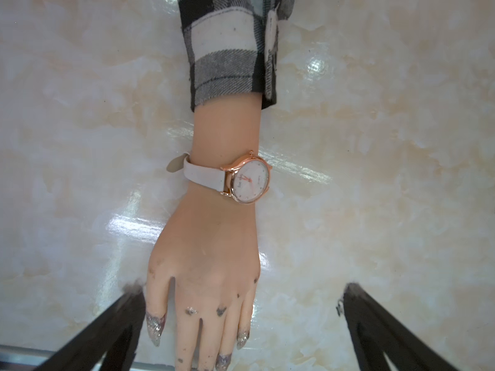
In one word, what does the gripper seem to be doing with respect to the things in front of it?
Approaching
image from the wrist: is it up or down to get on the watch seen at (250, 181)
up
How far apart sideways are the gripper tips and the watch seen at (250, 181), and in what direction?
right by 0.006 m
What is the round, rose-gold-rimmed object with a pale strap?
A wristwatch
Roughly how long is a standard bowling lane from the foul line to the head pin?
About 18 metres (60 feet)
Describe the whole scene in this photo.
A mannequin-like hand and forearm with chipped fingertips lies on a shiny, cream marble-patterned surface, with a checked black, white and grey sleeve at the top. A watch with a pale strap and a rose-gold case is around the wrist. Two dark gripper fingers reach in from the bottom of the view.
